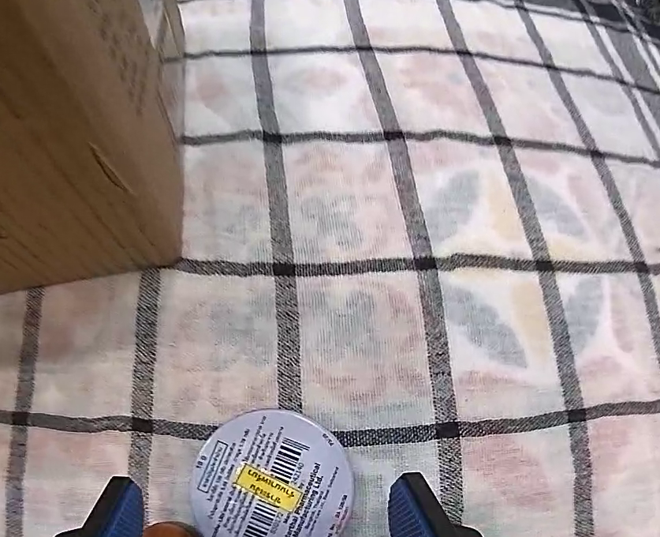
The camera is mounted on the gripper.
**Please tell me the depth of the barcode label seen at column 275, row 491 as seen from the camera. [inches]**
5.1

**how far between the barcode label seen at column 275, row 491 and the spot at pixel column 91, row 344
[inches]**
3.5

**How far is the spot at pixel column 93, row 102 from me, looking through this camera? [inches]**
3.8

